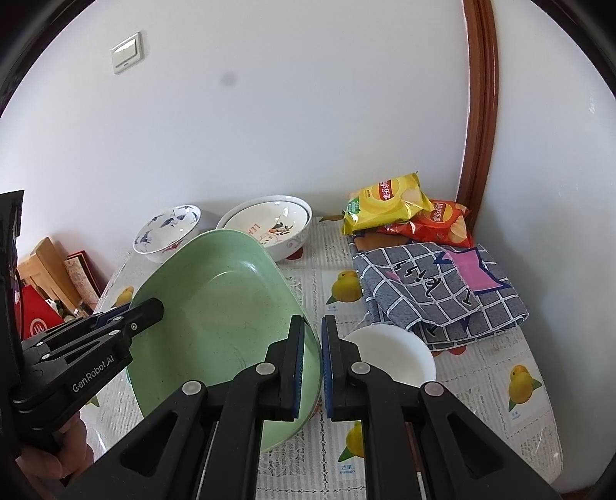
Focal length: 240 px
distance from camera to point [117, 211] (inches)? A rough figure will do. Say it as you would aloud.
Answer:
twenty inches
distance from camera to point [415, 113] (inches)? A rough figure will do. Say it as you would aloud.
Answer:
seventeen inches
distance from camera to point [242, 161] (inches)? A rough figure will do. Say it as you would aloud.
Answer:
nineteen inches
